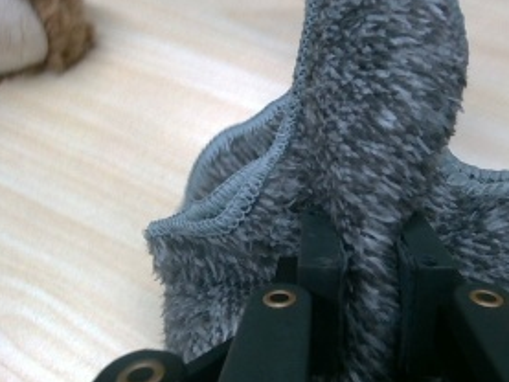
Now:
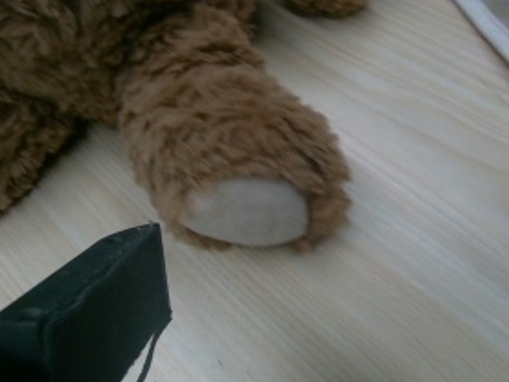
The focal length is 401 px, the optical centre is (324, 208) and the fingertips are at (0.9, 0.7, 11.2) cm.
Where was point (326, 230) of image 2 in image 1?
[75, 49]
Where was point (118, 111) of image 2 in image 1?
out of view
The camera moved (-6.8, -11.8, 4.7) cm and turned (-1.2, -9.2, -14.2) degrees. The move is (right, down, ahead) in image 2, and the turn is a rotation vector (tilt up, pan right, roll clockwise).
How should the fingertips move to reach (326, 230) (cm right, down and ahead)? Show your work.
In image 1: (75, 49)
Lens distortion: small
Without the rotation = (75, 49) rotated by (1.2, 9.2, 14.2) degrees = (197, 6)
Disparity in y = 6 − 230 = -224 px
Pixels from centre = 6 − 208 = -202 px
Depth = (focal length × move down − pixels from centre × move ahead) / disparity = (401 × (-11.8) − (-202) × 4.7) / (-224) = (-4731.8 − (-949.4)) / (-224) = -3782.4 / (-224) = 16.9 cm
Right of the camera = (x − centre x) × depth / focal length = (326 − 324) × 16.9 / 401 = 0.1 cm
Down from the camera = (y − centre y) × depth / focal length = (230 − 208) × 16.9 / 401 = 0.9 cm
Offset = (right, down, depth) − fingertips = (0.1, 0.9, 16.9) − (0.9, 0.7, 11.2) = (-0.8, 0.2, 5.7) cm
If I closed now, would that point be between the fingertips? no
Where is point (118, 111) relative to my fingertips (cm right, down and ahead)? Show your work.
In image 1: out of view, so can't triangulate
Depth ≈ 18.2 cm
Right of the camera = (x − centre x) × depth / focal length = (118 − 324) × 18.2 / 401 = -9.3 cm
Down from the camera = (y − centre y) × depth / focal length = (111 − 208) × 18.2 / 401 = -4.4 cm
Offset = (right, down, depth) − fingertips = (-9.3, -4.4, 18.2) − (0.9, 0.7, 11.2) = (-10.2, -5.1, 7.0) cm
If I closed now, would that point be between the fingertips? no
